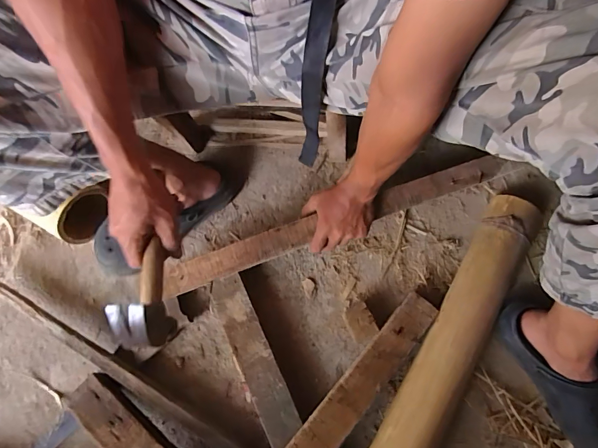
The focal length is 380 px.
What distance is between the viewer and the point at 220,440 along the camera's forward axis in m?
0.619

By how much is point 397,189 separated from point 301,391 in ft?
1.250

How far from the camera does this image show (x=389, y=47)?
326mm

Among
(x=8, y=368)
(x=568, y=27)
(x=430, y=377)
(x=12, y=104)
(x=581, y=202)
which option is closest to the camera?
(x=568, y=27)

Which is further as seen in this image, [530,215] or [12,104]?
[530,215]

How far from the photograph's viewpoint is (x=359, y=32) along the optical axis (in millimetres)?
382

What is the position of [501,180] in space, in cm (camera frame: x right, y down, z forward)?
(38.7, -8.3, 70.1)

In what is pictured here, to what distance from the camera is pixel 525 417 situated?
0.595m

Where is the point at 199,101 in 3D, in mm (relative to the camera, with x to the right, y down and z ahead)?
(-122, -153, 489)

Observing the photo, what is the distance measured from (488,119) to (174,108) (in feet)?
1.181

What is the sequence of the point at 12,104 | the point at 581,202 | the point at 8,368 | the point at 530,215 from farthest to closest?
1. the point at 8,368
2. the point at 530,215
3. the point at 12,104
4. the point at 581,202

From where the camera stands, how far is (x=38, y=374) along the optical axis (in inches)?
28.09

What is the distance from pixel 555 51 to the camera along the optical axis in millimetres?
275

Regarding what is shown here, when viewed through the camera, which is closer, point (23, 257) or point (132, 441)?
point (132, 441)

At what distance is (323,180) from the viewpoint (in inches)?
29.36

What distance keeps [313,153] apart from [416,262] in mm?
299

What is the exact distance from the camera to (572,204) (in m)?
0.360

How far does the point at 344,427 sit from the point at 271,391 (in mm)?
130

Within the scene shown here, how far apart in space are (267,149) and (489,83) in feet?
1.675

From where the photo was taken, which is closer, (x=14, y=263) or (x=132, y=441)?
(x=132, y=441)

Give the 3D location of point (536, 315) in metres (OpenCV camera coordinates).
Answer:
(0.371, 0.144, 0.569)

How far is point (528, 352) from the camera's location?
0.581m

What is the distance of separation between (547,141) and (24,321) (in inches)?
33.98
